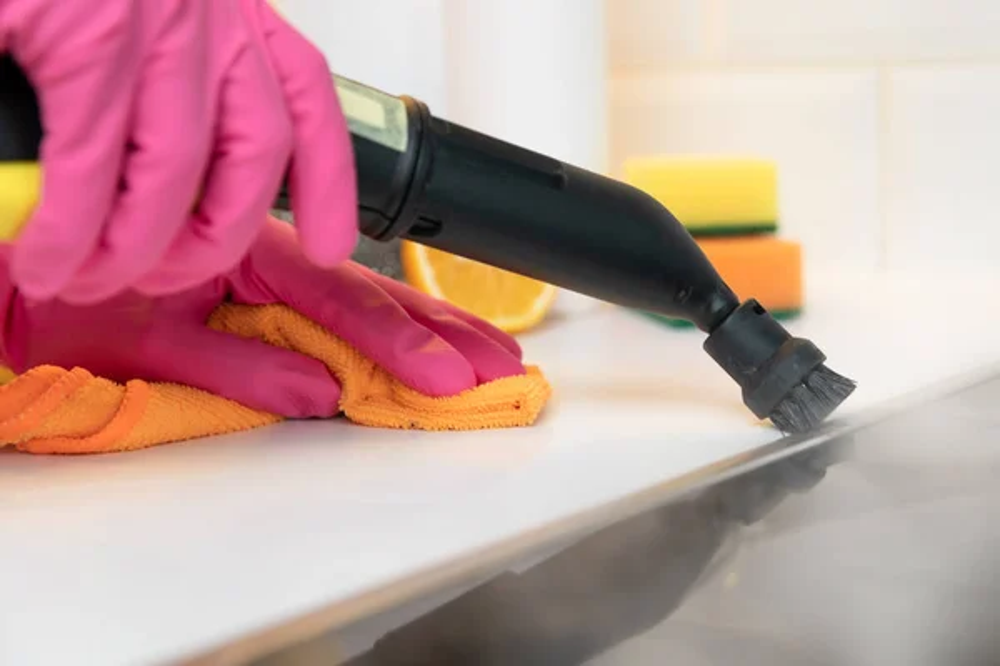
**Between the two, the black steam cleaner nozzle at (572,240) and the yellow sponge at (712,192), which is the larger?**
the black steam cleaner nozzle

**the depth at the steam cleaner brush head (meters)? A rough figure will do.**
about 0.67 meters

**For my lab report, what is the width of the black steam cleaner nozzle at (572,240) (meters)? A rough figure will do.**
about 0.04 meters

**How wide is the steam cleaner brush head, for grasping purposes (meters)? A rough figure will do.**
about 0.03 meters

